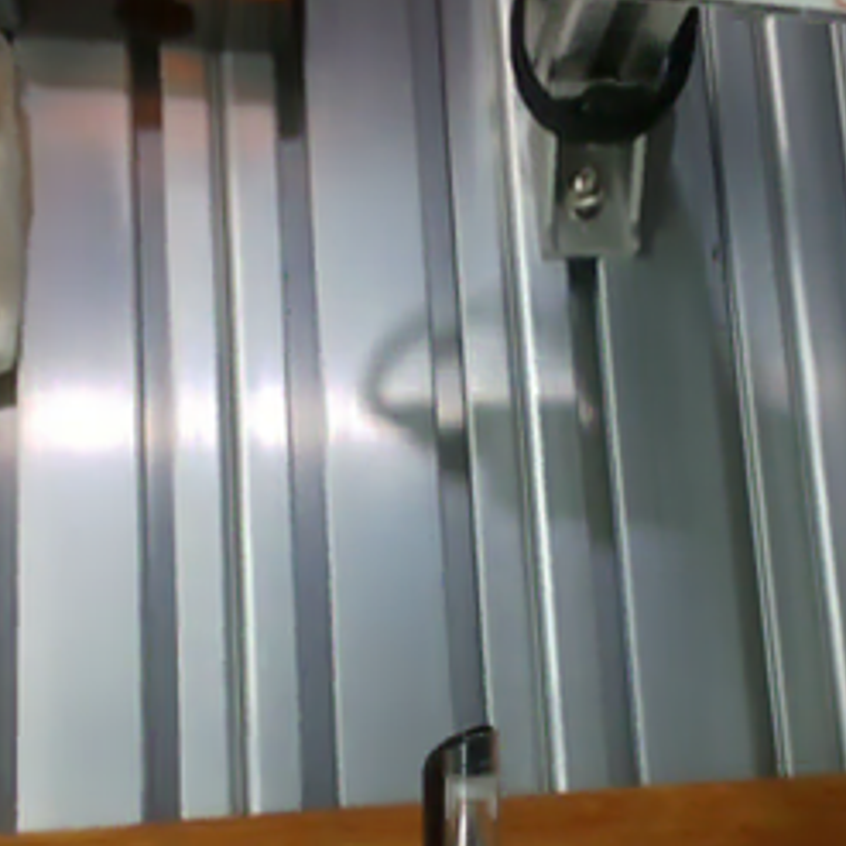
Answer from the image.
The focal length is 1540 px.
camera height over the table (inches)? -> 15.8
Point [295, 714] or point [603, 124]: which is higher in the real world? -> point [603, 124]
